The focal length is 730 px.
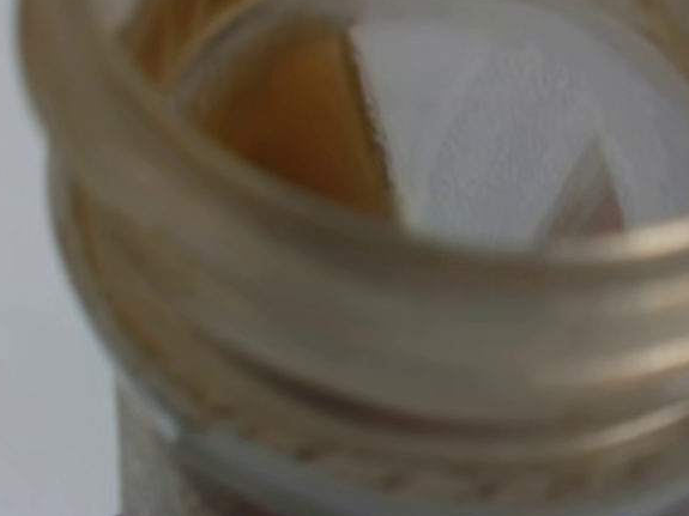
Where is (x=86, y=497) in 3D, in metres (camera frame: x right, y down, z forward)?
(-0.097, 0.091, 0.280)

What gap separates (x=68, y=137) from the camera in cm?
23.5

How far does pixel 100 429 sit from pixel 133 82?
0.129 m

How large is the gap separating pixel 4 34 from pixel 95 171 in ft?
0.172

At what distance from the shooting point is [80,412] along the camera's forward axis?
26.6 centimetres

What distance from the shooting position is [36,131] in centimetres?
22.1

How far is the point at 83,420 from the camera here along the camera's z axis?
0.269 metres

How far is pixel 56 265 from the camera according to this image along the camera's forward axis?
24.0 centimetres

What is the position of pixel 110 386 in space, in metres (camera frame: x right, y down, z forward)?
(-0.088, 0.048, 0.278)

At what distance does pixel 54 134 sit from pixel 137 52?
0.038 meters

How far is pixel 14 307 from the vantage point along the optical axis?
0.228m

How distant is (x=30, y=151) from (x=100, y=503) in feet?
0.472

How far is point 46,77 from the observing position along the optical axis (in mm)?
226

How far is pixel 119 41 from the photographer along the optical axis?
0.782ft

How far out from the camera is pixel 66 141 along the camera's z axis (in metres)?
0.235

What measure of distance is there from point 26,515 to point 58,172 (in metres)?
0.117

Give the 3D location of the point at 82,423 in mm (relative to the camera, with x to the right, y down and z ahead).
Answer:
(-95, 60, 268)
